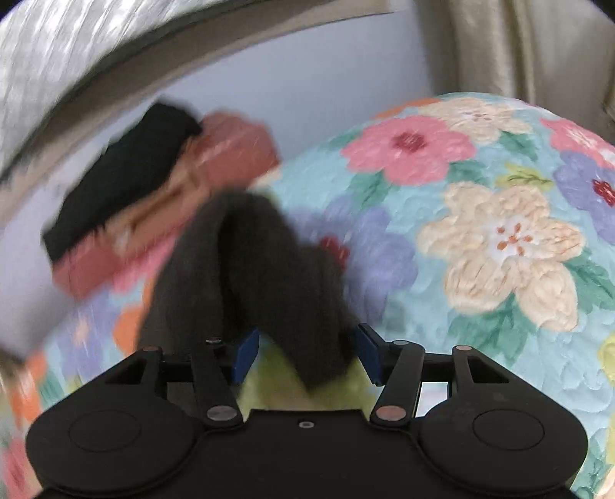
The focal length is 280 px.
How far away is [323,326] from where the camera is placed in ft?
0.46

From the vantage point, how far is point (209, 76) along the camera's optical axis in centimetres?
51.7

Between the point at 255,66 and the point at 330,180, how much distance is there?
0.46 meters

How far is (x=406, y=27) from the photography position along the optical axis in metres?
0.63

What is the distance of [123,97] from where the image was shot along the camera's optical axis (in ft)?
1.45

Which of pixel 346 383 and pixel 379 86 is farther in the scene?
pixel 379 86

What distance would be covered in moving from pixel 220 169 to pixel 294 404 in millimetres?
333

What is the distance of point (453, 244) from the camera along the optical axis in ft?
0.69

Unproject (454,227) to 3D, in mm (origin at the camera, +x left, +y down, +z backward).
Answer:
(-134, -27, -220)

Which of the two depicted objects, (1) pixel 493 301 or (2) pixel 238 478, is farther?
(1) pixel 493 301

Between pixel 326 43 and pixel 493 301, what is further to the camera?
pixel 326 43

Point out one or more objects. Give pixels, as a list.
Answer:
- garment (246, 268)

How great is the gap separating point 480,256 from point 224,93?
616mm

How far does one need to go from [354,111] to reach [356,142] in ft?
1.64

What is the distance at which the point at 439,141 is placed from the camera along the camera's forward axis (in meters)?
0.30

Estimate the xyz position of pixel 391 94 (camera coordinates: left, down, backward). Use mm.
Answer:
(-289, -524, -767)

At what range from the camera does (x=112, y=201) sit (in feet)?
1.12

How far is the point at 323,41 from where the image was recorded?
0.58 meters
